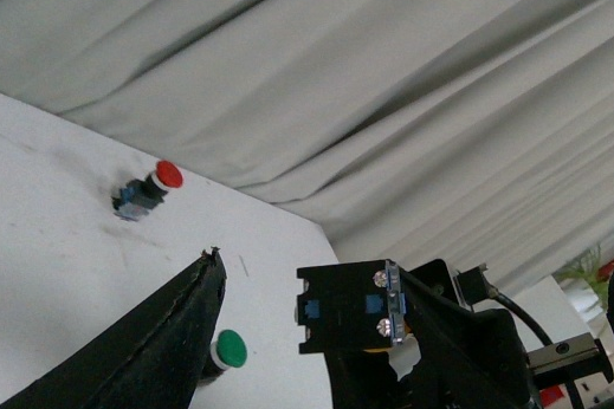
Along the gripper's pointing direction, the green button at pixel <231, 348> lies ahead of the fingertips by 22.7 cm.
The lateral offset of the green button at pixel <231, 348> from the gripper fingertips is 14.1 cm left.
